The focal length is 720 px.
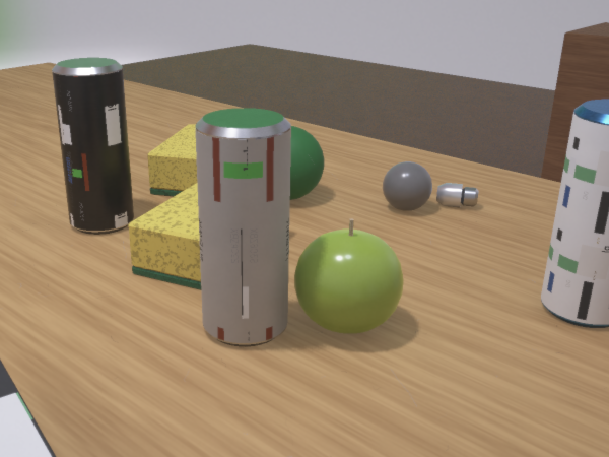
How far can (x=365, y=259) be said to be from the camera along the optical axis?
416 millimetres

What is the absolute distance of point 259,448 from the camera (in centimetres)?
34.5

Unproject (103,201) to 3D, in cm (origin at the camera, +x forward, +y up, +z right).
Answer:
(56.0, 2.1, -16.0)

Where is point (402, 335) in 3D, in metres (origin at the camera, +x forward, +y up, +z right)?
(0.445, -0.066, 0.060)

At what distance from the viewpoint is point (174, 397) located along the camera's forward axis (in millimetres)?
380

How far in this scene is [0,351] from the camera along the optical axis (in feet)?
1.357

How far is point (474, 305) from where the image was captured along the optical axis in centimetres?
48.4

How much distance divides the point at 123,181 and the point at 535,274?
32.1 cm

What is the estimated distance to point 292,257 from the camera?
544 mm

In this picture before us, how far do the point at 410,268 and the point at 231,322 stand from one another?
16.8 centimetres

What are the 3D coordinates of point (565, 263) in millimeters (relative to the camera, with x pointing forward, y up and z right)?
(452, -22, 160)

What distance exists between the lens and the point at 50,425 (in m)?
0.355

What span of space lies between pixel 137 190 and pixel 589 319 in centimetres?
40.8

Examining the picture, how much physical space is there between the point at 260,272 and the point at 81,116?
8.63 inches

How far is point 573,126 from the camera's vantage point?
1.423 ft

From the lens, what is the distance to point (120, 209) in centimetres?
57.2
